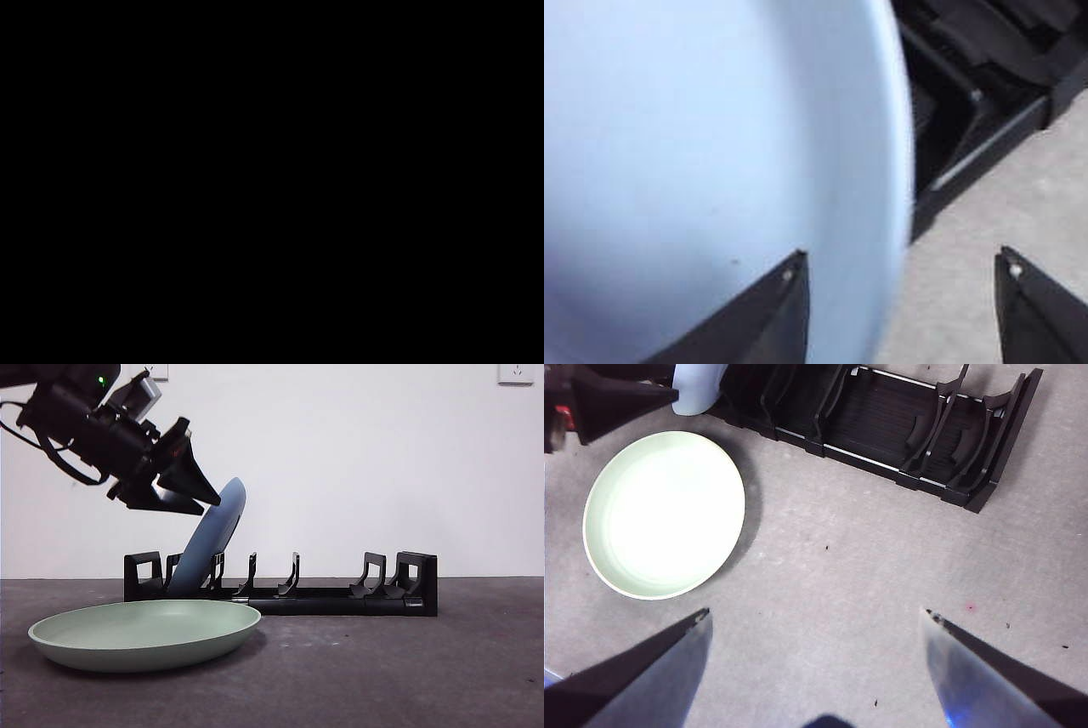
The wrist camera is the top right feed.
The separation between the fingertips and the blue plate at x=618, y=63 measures 10.6 cm.
